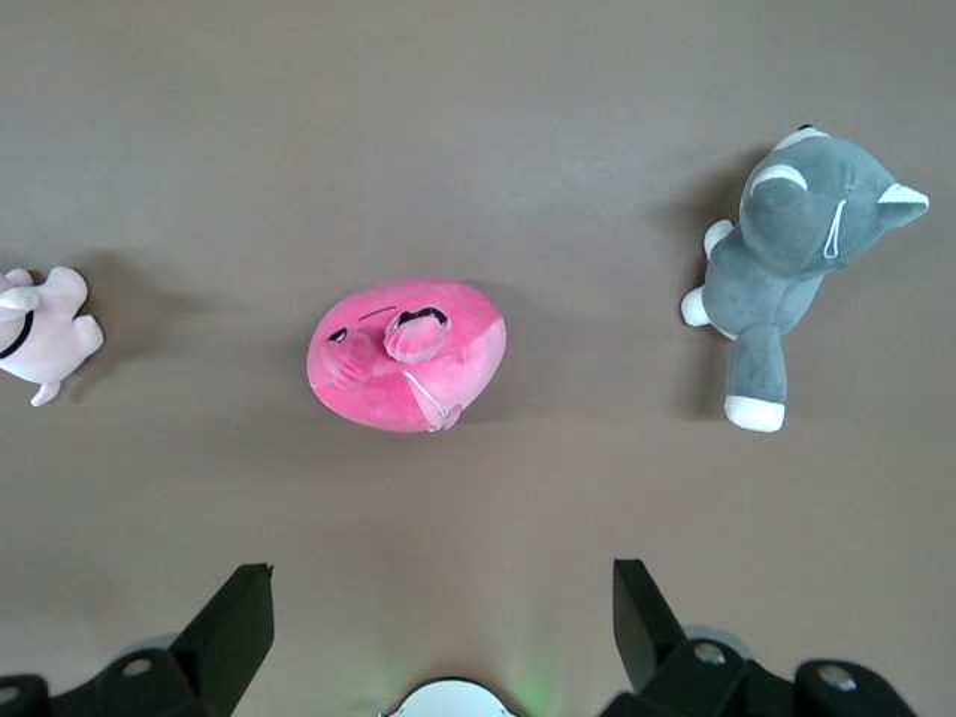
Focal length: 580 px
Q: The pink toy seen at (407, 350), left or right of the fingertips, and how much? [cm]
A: left by 4.3
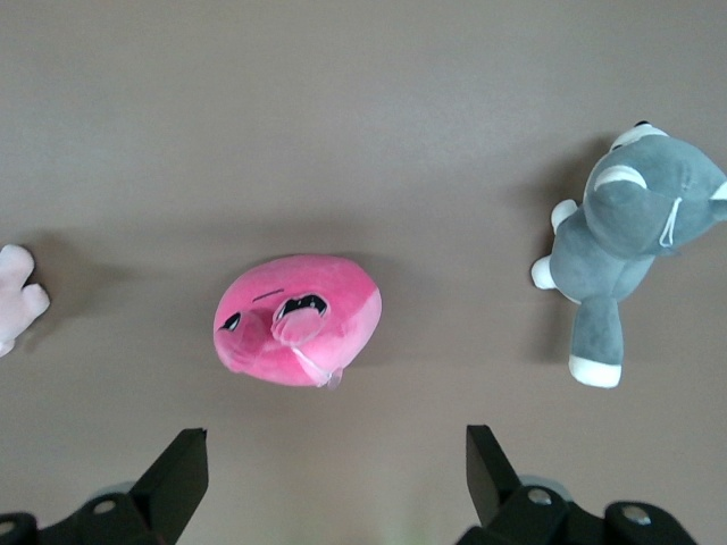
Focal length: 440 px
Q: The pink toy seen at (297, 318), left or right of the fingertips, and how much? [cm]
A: left by 4.8
